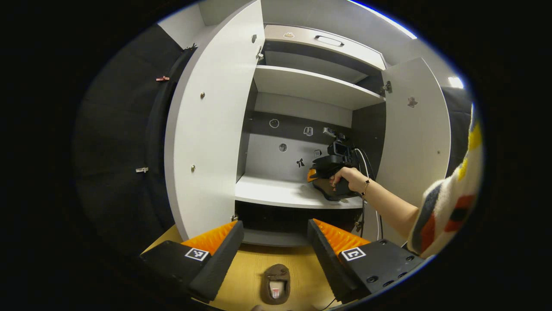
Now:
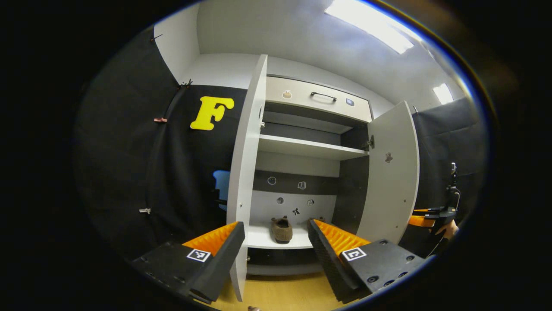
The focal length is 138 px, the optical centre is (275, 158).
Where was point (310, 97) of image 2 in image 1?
[315, 38]
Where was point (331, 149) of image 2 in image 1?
[341, 85]
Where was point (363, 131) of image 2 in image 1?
[378, 78]
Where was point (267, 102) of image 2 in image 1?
[267, 40]
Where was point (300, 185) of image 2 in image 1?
[307, 131]
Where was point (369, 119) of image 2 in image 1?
[383, 67]
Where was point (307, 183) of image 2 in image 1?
[314, 129]
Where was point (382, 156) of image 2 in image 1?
[403, 102]
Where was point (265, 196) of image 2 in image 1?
[266, 141]
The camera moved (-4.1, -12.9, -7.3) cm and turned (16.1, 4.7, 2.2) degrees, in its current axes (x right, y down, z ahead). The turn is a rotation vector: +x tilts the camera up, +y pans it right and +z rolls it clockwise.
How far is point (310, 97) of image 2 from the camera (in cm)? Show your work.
Same point in image 1: (315, 38)
Lens distortion: too large to triangulate
Estimated depth ≈ 50.8 cm
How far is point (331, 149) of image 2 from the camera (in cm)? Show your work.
Same point in image 1: (341, 85)
Lens distortion: too large to triangulate
Estimated depth ≈ 54.5 cm
